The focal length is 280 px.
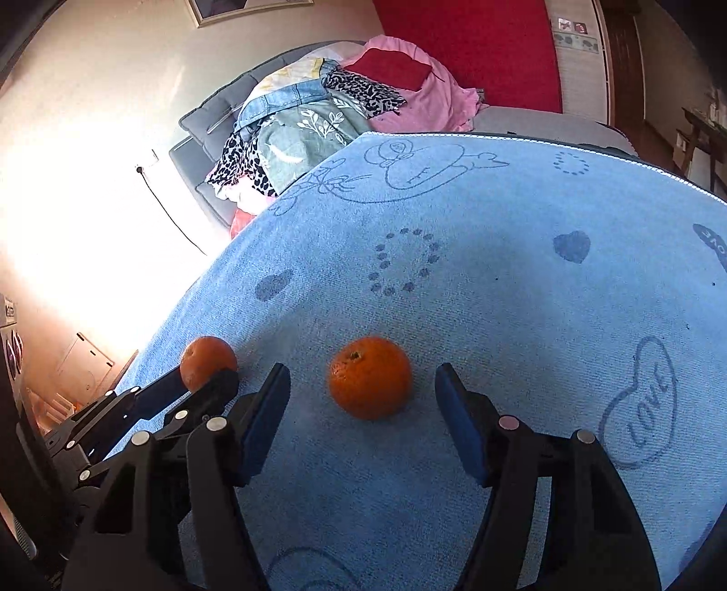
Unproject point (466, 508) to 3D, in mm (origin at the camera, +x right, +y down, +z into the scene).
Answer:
(46, 91, 89)

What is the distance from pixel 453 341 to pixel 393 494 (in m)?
0.085

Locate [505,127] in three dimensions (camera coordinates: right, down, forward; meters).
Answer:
(0.799, -0.941, 1.173)

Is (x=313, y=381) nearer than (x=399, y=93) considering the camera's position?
Yes

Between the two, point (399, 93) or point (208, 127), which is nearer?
point (399, 93)

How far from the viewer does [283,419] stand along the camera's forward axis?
0.141m

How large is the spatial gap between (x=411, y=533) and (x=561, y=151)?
0.412 metres

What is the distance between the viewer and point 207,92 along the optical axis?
1.147 metres

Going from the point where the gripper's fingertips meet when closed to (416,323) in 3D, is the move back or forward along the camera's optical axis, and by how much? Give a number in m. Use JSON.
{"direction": "forward", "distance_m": 0.029}

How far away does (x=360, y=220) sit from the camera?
0.240 metres

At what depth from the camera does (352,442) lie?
124mm

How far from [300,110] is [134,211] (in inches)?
44.55

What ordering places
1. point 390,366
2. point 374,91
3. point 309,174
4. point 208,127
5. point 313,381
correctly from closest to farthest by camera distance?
point 390,366 → point 313,381 → point 309,174 → point 374,91 → point 208,127

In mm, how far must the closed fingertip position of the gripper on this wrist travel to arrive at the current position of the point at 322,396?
32

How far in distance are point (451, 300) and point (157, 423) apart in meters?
0.226

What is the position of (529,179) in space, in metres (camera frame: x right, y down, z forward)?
(0.165, -0.116, 0.219)

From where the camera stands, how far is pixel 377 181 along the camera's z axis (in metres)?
0.279

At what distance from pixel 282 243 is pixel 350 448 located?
0.193 metres

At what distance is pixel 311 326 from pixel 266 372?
42mm

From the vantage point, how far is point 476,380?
0.416ft

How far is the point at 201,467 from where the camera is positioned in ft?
0.180

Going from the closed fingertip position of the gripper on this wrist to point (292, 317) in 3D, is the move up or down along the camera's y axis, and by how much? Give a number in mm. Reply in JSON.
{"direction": "up", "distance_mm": 23}

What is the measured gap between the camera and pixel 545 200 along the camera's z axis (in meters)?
0.194

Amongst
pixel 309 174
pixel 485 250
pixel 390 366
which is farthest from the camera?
pixel 309 174

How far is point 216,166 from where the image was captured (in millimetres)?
1213

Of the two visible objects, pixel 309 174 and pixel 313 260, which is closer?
pixel 313 260

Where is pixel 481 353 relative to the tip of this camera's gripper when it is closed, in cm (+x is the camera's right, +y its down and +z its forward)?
(6.2, -0.8, 0.6)
